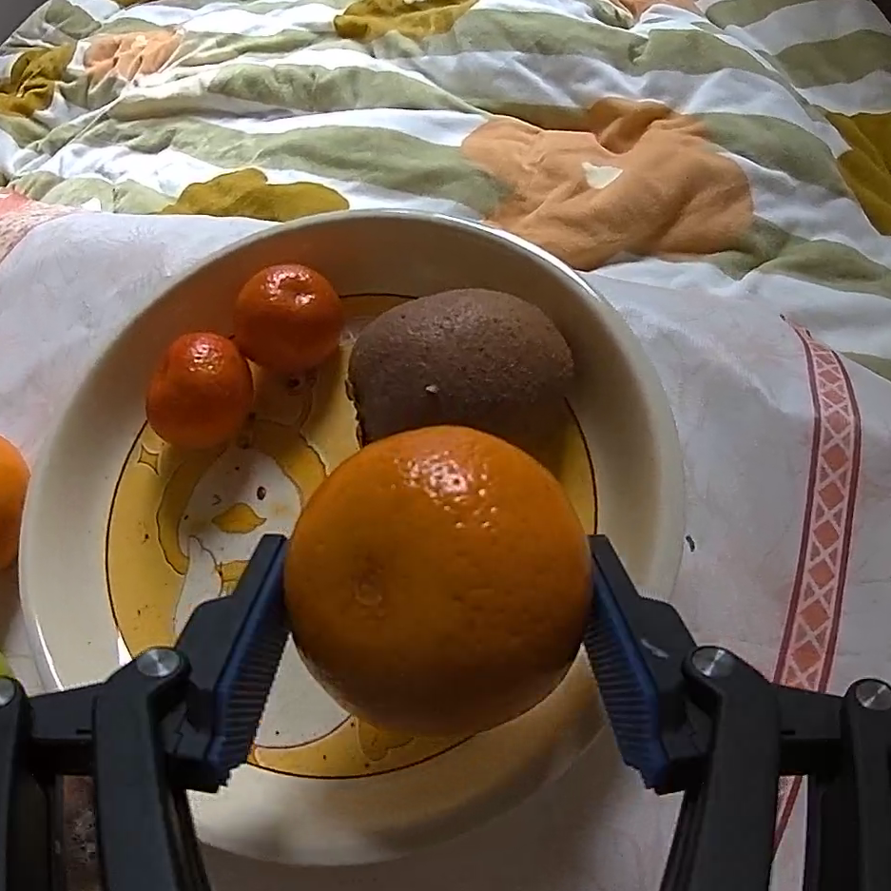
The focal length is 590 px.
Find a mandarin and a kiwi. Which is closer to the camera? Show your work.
Mandarin: at (437, 576), depth ≈ 8.7 cm
Kiwi: at (474, 358), depth ≈ 14.4 cm
Comparison: 8.7 < 14.4
Closer: mandarin
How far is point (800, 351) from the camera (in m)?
0.183
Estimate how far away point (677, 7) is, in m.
0.652
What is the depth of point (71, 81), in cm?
83.5
